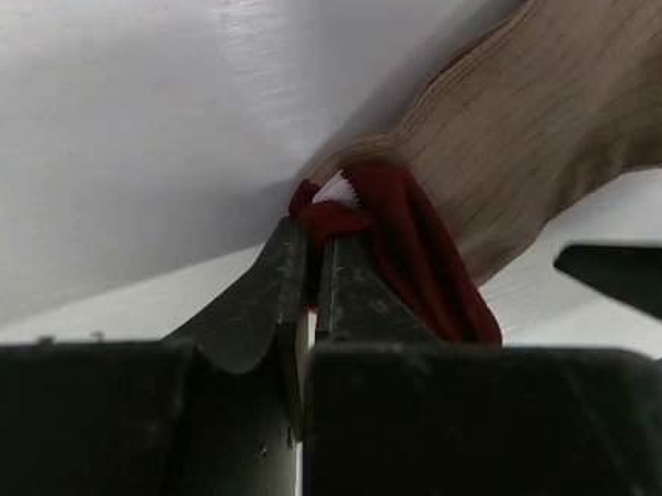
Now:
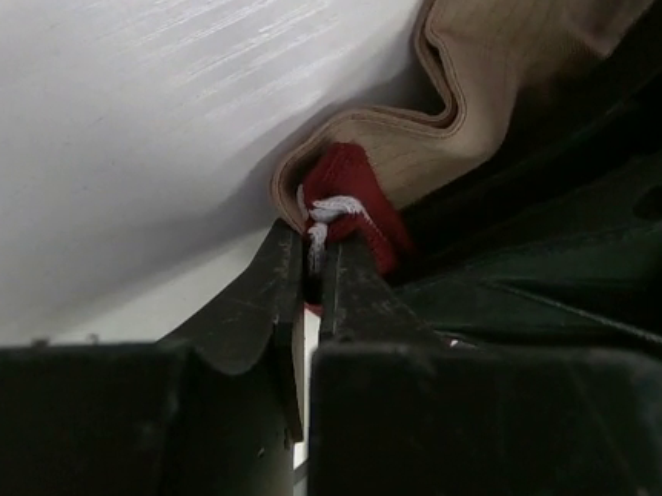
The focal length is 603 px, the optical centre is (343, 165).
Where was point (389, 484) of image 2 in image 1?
on the gripper
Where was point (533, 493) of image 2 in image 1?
on the gripper
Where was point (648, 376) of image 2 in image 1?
on the gripper
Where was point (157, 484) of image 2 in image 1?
on the gripper
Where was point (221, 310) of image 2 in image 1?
on the gripper
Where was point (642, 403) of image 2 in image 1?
on the gripper
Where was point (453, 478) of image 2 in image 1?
on the gripper
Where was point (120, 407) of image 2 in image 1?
on the gripper
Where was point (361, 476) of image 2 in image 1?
on the gripper
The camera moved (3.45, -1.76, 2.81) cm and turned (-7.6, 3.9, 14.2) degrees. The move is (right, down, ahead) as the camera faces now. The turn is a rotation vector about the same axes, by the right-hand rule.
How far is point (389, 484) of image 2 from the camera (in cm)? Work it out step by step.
In image 1: it moves with the camera, so can't triangulate
Estimated depth ≈ 3.0 cm
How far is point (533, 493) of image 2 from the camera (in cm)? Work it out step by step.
In image 1: it moves with the camera, so can't triangulate
Estimated depth ≈ 2.9 cm
